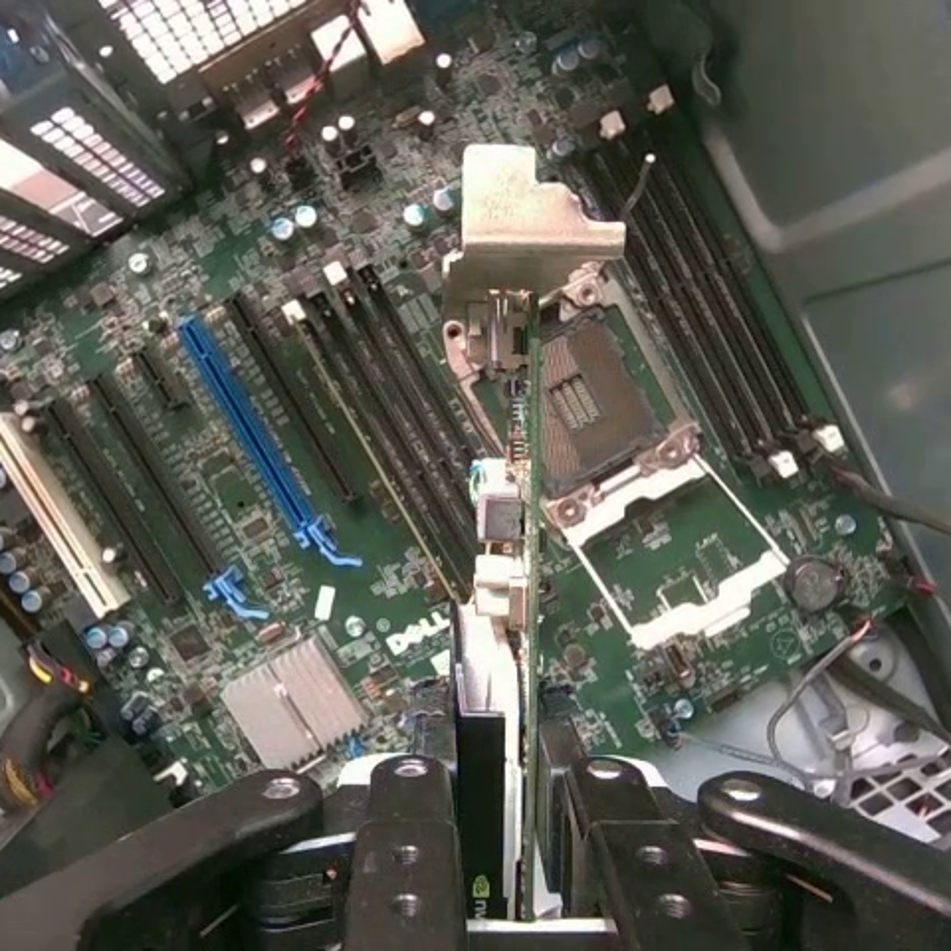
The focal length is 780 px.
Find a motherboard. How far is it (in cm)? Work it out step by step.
Location: (226, 434)
Opposite edges: (66, 627), (769, 284)
Apparent size = sqrt((769 - 66)^2 + (627 - 284)^2) = 782 px
Actual size: about 31.1 cm
Distance = focal length * actual size / apparent size = 780 * 31.1 / 782 = 31.0 cm
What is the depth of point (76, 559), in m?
0.30
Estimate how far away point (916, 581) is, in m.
0.32
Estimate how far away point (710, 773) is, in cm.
34.6
